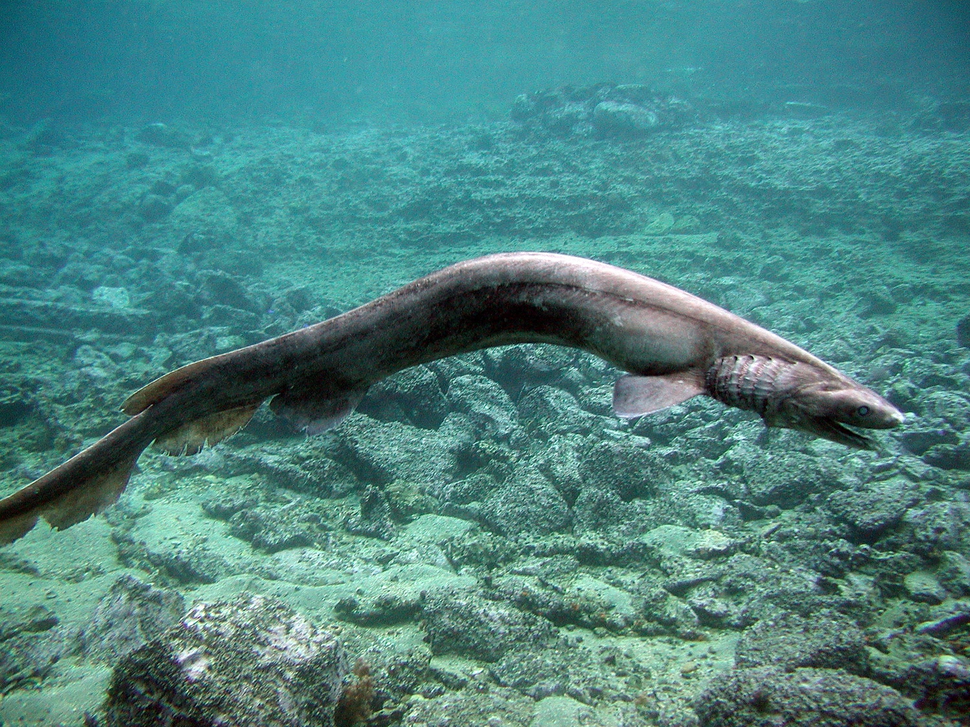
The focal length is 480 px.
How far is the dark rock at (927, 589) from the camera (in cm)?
394.3
